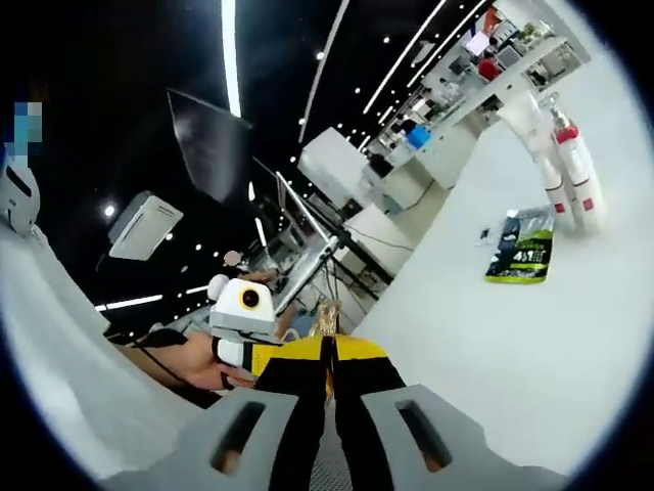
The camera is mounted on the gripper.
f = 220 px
Depth to point (281, 84), please. Report lengths in feet. Digits only.
=> 8.1
In this picture, how far from the camera is point (214, 93) in feet? Digits only.
=> 5.5
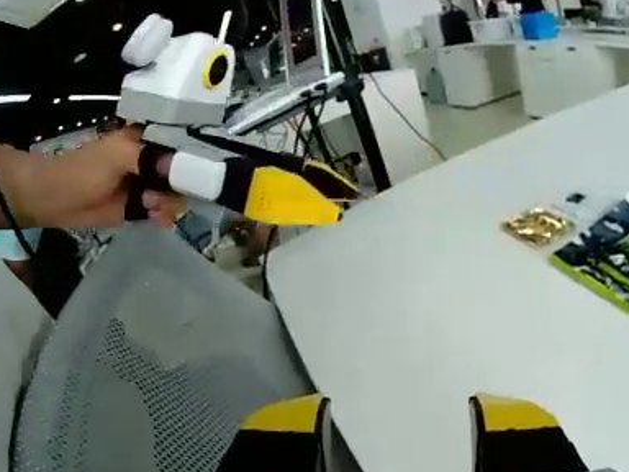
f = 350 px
Depth to point (482, 135), please. Report lengths in feet. Digits only.
=> 8.3
In this picture, how far from the camera is point (559, 333) in feet? Digits only.
=> 0.7
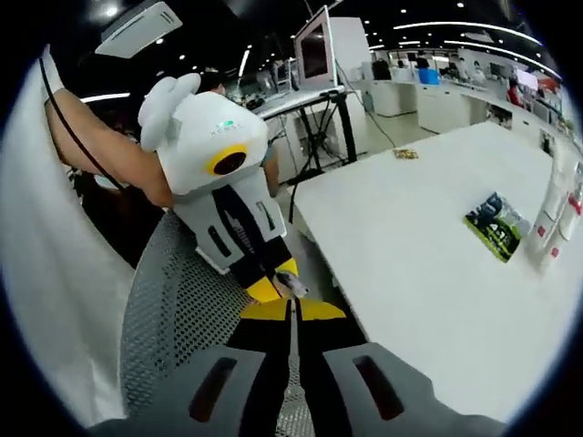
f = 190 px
Depth to point (230, 148), please. Report lengths in feet. Digits only.
=> 0.3
In this picture, how far from the camera is the tube at pixel (293, 287) in feet? Digits only.
=> 0.5
